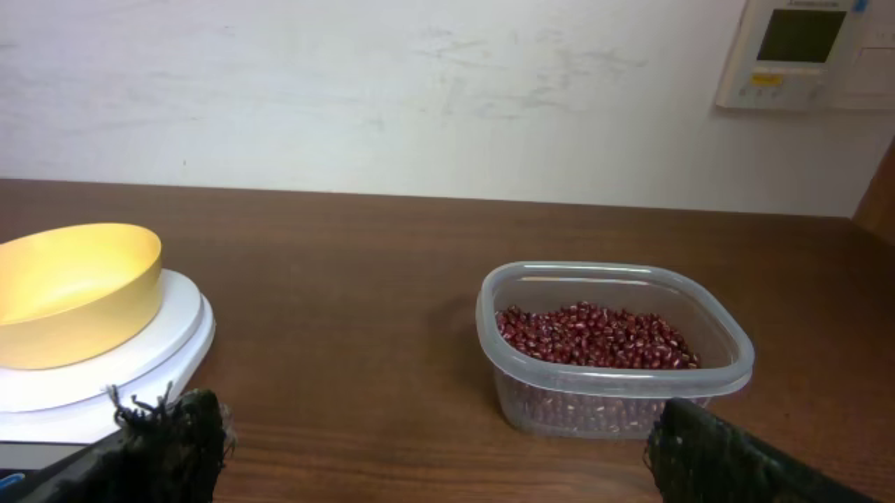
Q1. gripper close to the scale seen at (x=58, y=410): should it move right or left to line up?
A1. left

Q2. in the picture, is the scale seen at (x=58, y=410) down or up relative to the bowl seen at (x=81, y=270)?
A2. down

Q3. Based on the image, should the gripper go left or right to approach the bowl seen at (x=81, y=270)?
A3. left

